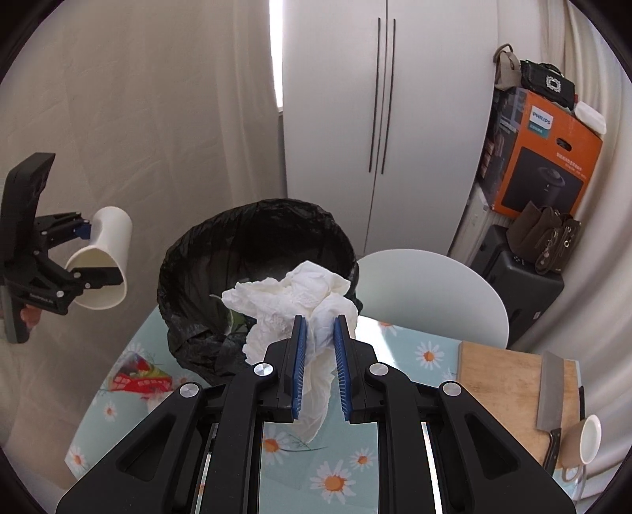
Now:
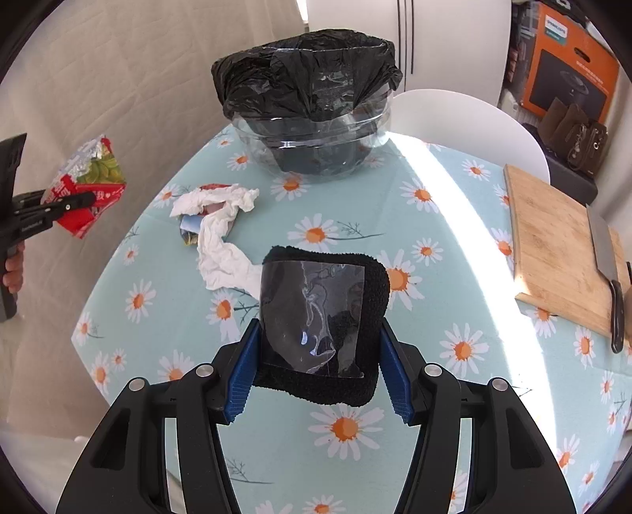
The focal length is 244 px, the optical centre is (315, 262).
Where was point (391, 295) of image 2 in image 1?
[329, 494]
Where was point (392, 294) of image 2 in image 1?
[331, 493]
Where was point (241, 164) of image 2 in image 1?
hidden
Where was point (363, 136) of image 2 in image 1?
hidden
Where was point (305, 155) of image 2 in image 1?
hidden
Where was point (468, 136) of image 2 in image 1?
[429, 301]
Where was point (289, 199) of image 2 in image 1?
hidden
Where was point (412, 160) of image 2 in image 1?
hidden
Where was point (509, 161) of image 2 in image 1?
[468, 326]
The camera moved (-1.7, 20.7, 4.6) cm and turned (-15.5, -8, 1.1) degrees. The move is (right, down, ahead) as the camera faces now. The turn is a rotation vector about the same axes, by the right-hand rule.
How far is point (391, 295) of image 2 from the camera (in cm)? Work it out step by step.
Same point in image 1: (329, 494)
Lens distortion: too large to triangulate
Depth ~ 23.5 cm
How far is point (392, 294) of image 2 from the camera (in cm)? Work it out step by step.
Same point in image 1: (331, 493)
Lens distortion: too large to triangulate
Depth ~ 23.6 cm
